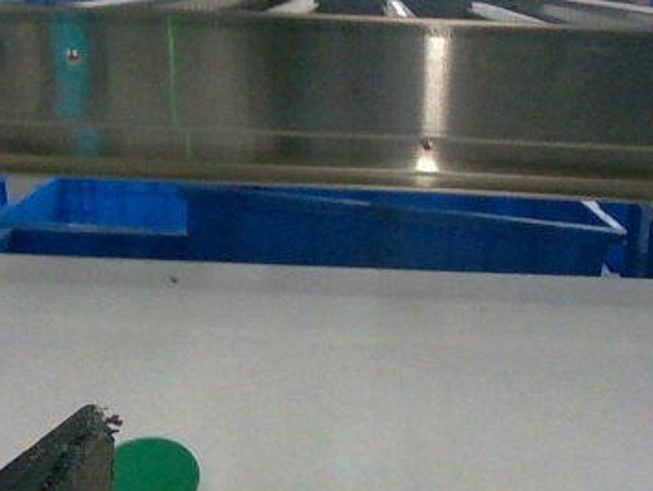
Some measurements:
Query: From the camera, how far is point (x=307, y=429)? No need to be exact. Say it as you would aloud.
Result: thirty-eight centimetres
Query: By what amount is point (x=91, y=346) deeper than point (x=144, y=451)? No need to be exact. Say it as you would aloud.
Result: seventeen centimetres
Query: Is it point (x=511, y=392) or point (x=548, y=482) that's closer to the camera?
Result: point (x=548, y=482)
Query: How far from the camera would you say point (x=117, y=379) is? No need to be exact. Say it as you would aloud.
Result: forty-one centimetres
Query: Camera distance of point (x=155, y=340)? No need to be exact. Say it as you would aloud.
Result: forty-four centimetres
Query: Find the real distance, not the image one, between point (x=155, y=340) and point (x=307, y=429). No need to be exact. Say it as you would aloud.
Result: twelve centimetres
